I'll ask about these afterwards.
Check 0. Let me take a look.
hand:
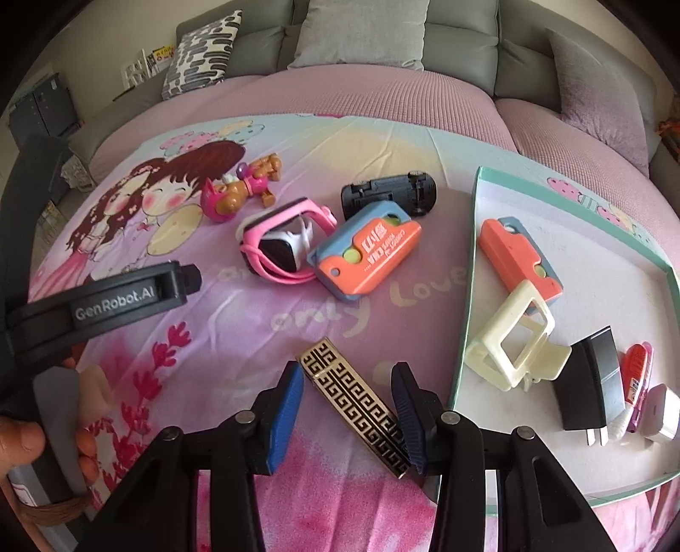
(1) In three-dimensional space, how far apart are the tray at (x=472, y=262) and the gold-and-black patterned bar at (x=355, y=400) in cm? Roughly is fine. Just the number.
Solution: 10
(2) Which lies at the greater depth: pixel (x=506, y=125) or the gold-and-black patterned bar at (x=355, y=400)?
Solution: pixel (x=506, y=125)
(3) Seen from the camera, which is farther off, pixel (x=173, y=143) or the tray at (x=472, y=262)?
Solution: pixel (x=173, y=143)
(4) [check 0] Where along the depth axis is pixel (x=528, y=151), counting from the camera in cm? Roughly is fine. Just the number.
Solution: 32
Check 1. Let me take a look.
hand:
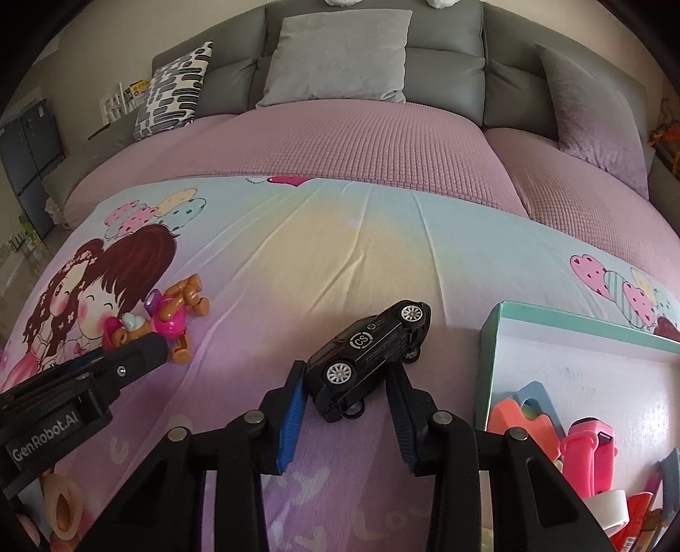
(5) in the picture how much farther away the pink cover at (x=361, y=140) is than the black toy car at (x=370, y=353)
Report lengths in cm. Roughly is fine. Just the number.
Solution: 22
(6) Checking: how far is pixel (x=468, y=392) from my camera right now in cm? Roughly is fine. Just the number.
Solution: 12
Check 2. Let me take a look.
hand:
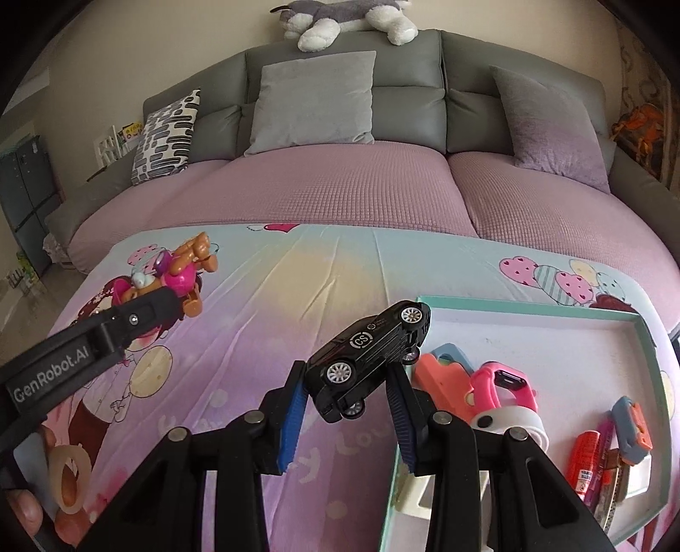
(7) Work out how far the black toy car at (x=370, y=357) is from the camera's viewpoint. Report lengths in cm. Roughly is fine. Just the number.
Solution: 11
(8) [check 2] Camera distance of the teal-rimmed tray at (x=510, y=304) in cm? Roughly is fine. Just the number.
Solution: 20
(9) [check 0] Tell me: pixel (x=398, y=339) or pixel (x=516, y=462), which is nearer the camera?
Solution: pixel (x=516, y=462)
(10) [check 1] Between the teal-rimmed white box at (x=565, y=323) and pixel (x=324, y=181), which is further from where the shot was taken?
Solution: pixel (x=324, y=181)
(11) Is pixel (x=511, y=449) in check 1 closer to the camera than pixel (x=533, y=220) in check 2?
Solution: yep
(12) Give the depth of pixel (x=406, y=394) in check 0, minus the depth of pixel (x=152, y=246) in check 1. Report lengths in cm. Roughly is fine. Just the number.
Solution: -12
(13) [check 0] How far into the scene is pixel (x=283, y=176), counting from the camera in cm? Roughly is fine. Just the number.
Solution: 22
